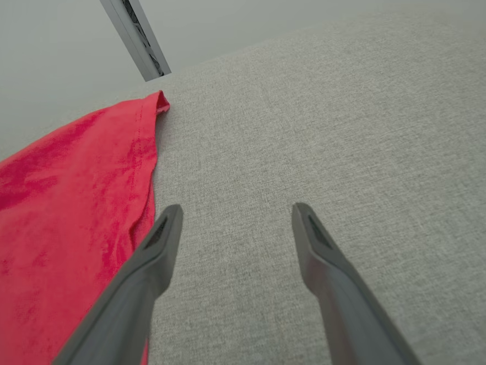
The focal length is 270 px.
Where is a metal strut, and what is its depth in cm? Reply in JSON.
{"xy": [129, 22], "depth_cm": 54.2}
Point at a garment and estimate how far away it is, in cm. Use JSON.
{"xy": [46, 216], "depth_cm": 18.2}
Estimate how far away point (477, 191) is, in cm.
13.2
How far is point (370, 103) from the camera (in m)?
0.194
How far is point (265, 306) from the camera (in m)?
0.122
